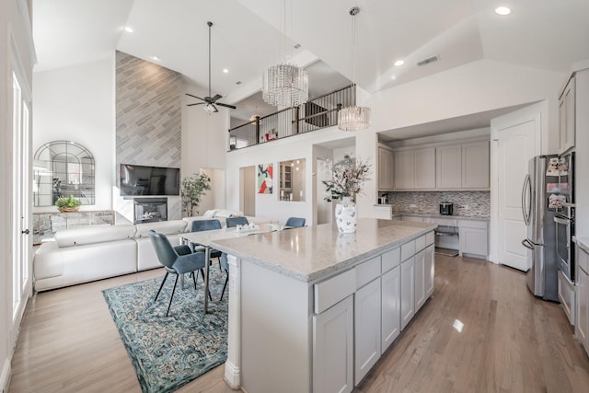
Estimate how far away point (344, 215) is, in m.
2.410
